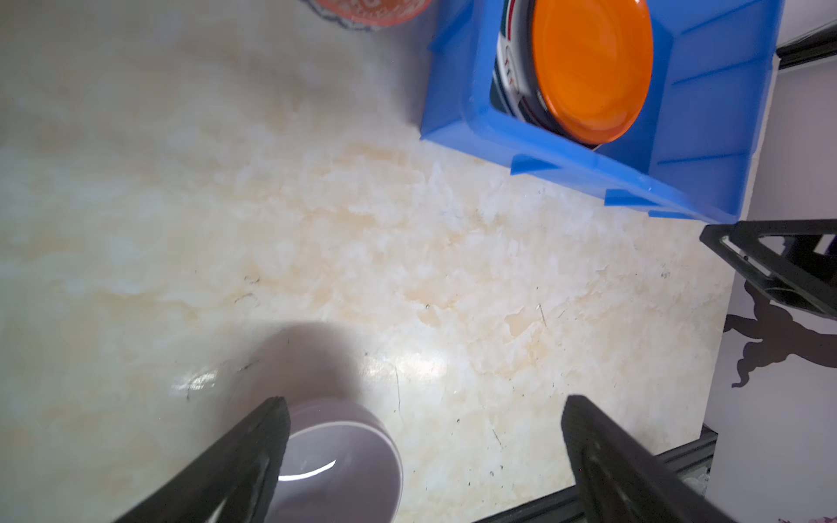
[INFO] horizontal and vertical fingertip correction for the bowl seen at <341, 478>: left 0.063m; down 0.173m
[INFO] camera depth of the bowl seen at <341, 478>: 0.238m
